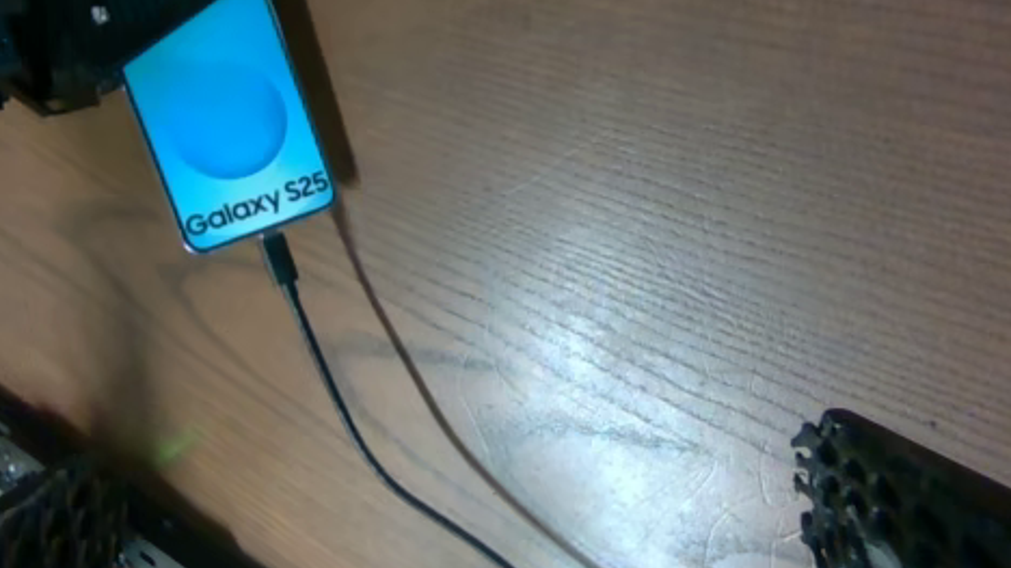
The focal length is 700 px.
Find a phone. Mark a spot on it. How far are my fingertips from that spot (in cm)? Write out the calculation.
Where the fingertips would meet: at (428, 491), depth ≈ 9.5 cm
Phone: at (212, 87), depth ≈ 29.2 cm
Ahead = object depth - fingertip depth = 29.2 - 9.5 = 19.7 cm
Right of the fingertips ≈ -9.0 cm
Down from the fingertips ≈ -9.6 cm
Total distance = sqrt(ahead^2 + right^2 + down^2) = sqrt(19.7^2 + (-9.0)^2 + (-9.6)^2) = 23.7 cm
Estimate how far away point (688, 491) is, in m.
0.28
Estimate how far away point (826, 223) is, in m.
0.23
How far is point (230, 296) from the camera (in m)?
0.38
